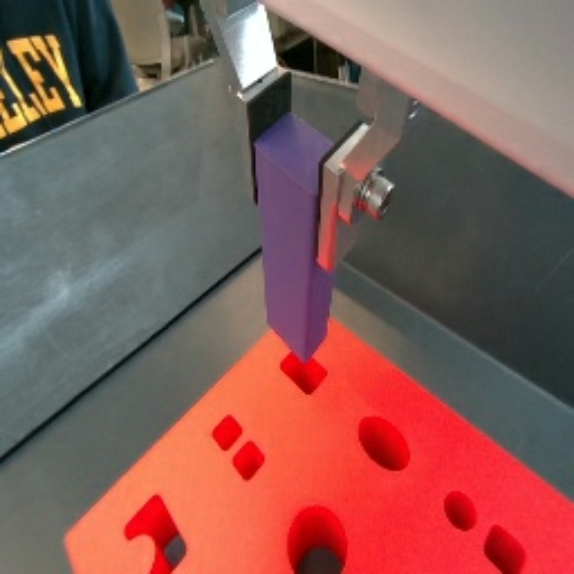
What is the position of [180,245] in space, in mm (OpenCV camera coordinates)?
(-121, -37, 422)

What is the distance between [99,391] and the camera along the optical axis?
35.6 centimetres

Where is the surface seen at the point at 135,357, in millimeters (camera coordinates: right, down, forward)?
(-157, 58, 378)

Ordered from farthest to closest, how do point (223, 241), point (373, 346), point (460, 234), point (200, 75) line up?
point (200, 75) → point (223, 241) → point (373, 346) → point (460, 234)

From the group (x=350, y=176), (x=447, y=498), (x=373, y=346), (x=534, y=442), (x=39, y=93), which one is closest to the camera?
(x=350, y=176)

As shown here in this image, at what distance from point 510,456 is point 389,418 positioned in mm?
75

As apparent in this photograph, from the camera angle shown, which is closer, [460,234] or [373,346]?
[460,234]

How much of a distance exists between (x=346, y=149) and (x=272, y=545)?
0.178 m

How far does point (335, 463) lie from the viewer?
23.3 centimetres

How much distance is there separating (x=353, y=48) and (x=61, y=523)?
1.092 feet

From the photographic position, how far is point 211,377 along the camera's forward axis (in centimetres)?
35.0

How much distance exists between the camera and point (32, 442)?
12.89 inches

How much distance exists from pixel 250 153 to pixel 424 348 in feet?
0.888

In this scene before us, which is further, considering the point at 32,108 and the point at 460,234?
the point at 32,108

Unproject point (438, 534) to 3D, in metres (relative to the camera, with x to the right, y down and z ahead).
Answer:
(0.091, 0.107, 0.200)

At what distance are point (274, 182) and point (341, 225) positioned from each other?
0.094 feet

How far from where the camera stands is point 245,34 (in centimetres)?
11.7

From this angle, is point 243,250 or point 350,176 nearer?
point 350,176

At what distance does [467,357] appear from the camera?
331 mm

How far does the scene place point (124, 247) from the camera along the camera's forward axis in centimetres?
39.6

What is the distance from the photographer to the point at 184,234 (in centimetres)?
42.7

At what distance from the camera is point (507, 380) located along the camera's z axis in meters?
0.311

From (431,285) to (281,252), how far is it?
0.823 feet
